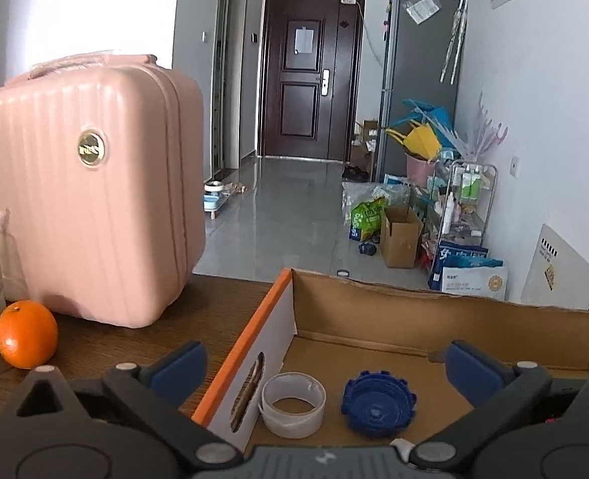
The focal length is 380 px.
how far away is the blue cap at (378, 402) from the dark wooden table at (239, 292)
8.1 inches.
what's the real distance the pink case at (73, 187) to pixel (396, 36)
105.7 inches.
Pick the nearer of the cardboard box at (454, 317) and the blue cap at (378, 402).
The blue cap.
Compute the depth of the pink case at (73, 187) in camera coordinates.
10.2 inches.
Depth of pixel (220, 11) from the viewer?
114.4 inches.
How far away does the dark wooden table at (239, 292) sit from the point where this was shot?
15.7 inches.
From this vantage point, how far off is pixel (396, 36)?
92.7 inches.
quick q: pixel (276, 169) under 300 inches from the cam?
Yes.
